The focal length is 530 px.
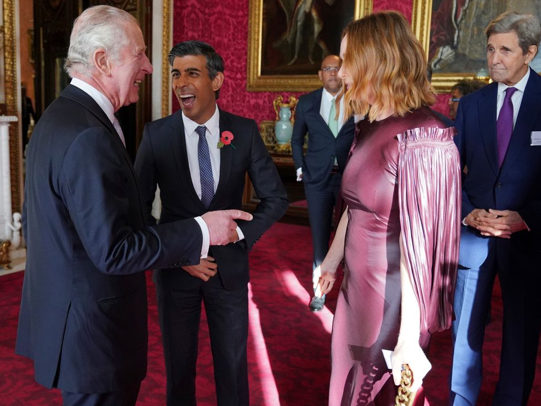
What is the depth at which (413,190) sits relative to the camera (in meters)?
1.62

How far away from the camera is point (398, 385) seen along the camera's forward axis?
181 centimetres

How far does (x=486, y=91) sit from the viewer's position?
2.59m

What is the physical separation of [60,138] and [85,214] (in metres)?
0.23

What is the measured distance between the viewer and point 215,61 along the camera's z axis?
2413 mm

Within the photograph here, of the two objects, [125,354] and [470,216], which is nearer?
[125,354]

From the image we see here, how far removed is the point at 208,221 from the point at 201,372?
1838mm

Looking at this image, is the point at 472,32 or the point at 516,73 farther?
the point at 472,32

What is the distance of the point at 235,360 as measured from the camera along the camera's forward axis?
2.41 metres

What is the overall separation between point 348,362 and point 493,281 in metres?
1.04

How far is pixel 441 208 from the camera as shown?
167 centimetres

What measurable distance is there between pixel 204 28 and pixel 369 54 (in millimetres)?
7613

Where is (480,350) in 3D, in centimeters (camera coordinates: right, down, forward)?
(103, 72, 258)

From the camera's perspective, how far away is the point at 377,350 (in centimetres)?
181

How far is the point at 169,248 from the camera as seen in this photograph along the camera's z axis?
1655 millimetres

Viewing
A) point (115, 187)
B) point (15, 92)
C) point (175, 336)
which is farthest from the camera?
point (15, 92)

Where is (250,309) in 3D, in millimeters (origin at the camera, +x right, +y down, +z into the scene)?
(-169, 885, 4430)

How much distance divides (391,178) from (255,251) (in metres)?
4.78

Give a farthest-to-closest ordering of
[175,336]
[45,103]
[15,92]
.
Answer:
1. [45,103]
2. [15,92]
3. [175,336]

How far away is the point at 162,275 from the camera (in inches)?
92.3

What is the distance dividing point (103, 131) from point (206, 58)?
3.15ft

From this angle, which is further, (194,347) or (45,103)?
(45,103)

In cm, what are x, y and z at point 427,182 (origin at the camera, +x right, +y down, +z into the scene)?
(48, -6, 162)
